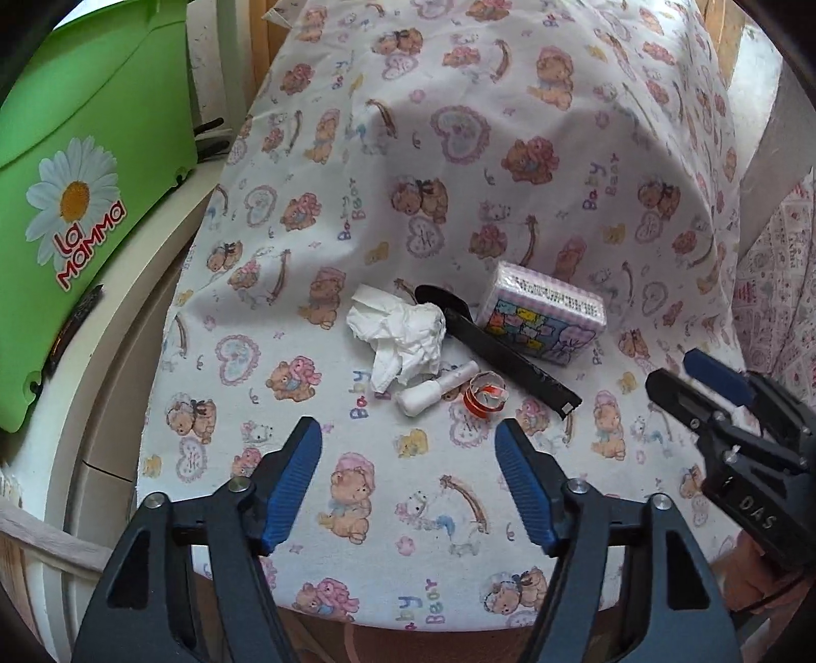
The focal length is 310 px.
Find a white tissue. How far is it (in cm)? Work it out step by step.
Location: (406, 334)
Edge pixels: (365, 341), (443, 314)
Apparent size = √((443 - 365)² + (341 - 314)²) = 83 px
True size ≈ 5.0 cm
Depth = focal length · true size / apparent size = 310 · 5.0 / 83 = 18.7 cm
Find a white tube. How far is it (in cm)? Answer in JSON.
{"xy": [414, 399], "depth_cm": 16.9}
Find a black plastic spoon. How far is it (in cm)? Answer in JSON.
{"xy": [503, 357], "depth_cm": 18.3}
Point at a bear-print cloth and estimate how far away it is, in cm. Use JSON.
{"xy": [412, 144], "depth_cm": 15.9}
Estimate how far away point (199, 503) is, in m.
0.064
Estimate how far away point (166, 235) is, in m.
0.224
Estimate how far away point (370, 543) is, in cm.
13.3
